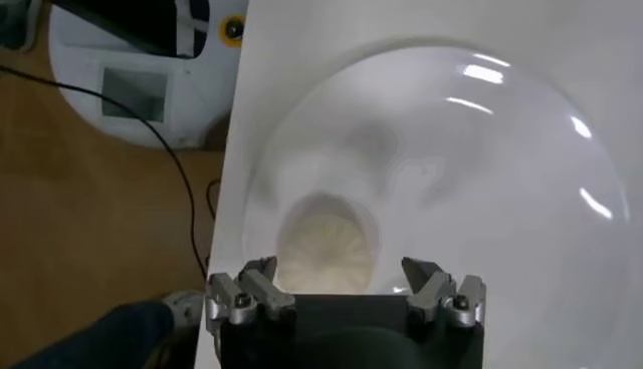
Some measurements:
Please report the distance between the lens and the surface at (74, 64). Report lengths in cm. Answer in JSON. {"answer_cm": 84.8}
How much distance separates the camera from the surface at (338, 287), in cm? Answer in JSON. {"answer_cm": 24.6}
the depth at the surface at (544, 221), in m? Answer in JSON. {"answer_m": 0.290}
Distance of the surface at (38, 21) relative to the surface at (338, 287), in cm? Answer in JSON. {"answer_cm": 144.1}
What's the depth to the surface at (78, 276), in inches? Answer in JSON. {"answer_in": 41.6}
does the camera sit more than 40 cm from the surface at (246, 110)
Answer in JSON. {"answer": false}
